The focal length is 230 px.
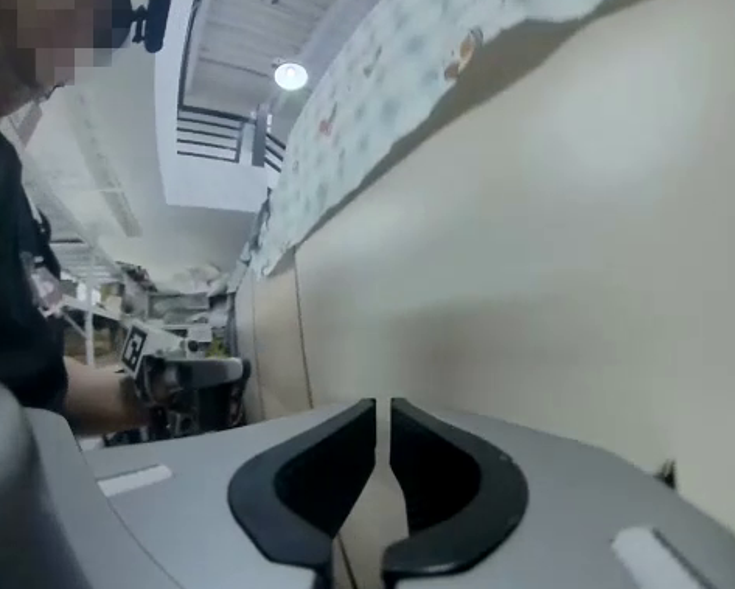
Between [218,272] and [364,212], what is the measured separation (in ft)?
10.297

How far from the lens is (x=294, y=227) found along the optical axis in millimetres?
592

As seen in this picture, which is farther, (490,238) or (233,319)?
(233,319)

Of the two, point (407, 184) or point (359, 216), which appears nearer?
point (407, 184)

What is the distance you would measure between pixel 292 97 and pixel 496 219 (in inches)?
196.53

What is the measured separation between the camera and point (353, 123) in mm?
362

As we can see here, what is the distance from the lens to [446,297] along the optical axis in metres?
0.243

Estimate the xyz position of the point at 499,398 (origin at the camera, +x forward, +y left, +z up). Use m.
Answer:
(0.195, -0.125, -0.101)

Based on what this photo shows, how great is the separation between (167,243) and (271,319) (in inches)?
104.50

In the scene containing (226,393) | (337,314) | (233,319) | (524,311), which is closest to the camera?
(524,311)

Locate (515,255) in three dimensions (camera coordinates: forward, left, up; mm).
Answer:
(181, -129, 34)

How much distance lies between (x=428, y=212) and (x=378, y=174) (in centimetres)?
12.3

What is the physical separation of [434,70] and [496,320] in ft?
0.964

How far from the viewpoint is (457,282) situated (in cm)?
23.1

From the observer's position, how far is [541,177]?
0.154 meters

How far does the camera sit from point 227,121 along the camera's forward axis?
234.0 cm

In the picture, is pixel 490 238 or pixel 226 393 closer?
pixel 490 238

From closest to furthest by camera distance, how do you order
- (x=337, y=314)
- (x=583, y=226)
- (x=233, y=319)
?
1. (x=583, y=226)
2. (x=337, y=314)
3. (x=233, y=319)

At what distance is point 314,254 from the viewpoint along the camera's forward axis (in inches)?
20.85

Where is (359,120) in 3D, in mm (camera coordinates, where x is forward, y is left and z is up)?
(345, 17, 299)

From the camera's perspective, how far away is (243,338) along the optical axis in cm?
167.1

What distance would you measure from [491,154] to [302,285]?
520 mm

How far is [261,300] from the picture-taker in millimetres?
1089
